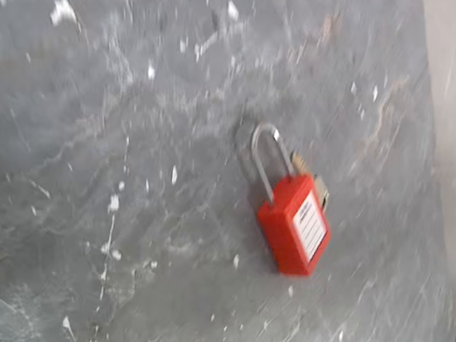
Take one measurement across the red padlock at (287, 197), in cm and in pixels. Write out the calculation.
Real size ≈ 3.6 cm
Edges: (260, 207), (315, 189)
Size in pixels = sqrt((315 - 260)^2 + (207 - 189)^2) = 58 px
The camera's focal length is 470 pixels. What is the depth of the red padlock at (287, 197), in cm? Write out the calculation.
Depth = focal length * real size / size in pixels = 470 * 3.6 / 58 = 29.2 cm
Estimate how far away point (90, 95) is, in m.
0.190
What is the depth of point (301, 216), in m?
0.275
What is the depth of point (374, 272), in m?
0.409
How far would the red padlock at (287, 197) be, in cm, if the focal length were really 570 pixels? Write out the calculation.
Depth = focal length * real size / size in pixels = 570 * 3.6 / 58 = 35.4 cm
